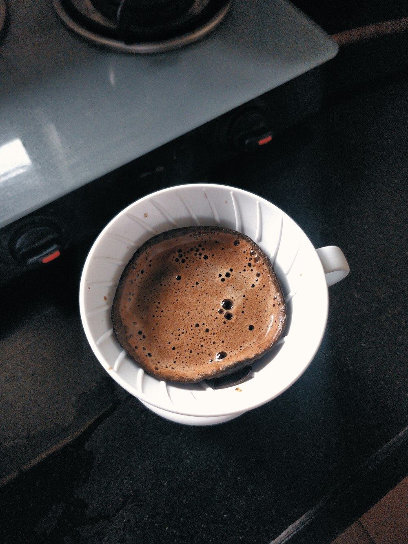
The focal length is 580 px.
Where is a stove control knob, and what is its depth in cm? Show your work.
Location: (36, 245)
Edges: (10, 252), (60, 238)
Size in pixels = √((60 - 10)² + (252 - 238)²) = 52 px
True size ≈ 3.6 cm
Distance from the camera = focal length · true size / size in pixels = 580 · 3.6 / 52 = 40.2 cm
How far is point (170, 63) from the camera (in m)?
0.421
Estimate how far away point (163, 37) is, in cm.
42.6
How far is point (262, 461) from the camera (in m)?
0.420
